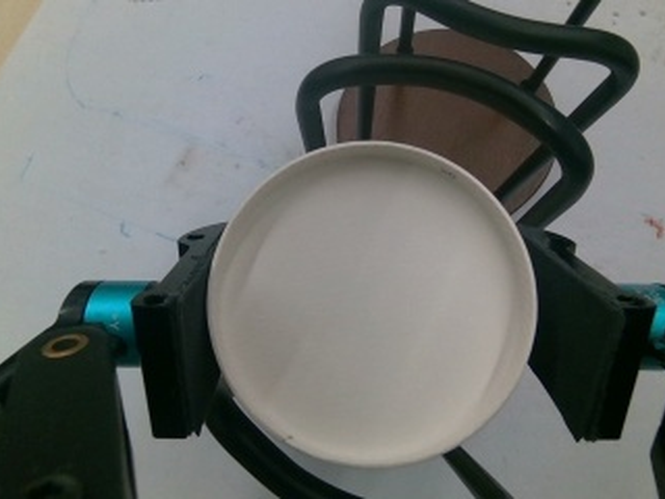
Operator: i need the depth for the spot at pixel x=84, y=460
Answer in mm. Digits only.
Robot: 49
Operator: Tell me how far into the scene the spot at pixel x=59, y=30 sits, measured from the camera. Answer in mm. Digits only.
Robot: 259
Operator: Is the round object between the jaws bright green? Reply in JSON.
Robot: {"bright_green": false, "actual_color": "white"}
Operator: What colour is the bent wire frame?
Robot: The bent wire frame is black.
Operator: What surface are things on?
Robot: They are on a pale, whitish surface with a few scribbles and marks on it.
